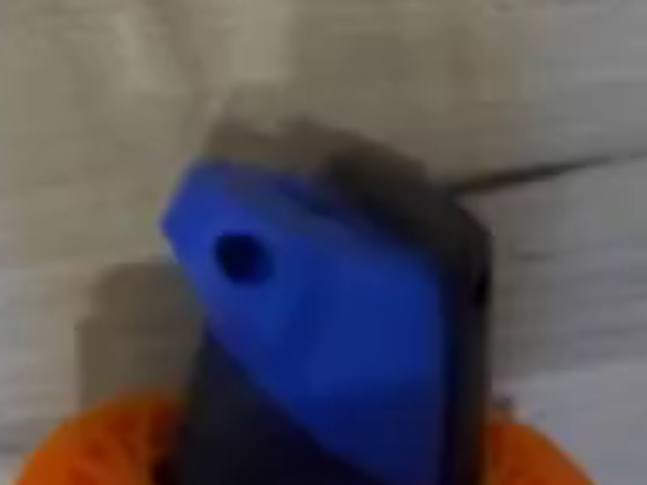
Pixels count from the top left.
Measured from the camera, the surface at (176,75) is 18.2 cm away.
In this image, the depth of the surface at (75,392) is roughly 20.0 cm.
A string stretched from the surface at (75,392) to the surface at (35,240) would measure 2.7 cm.
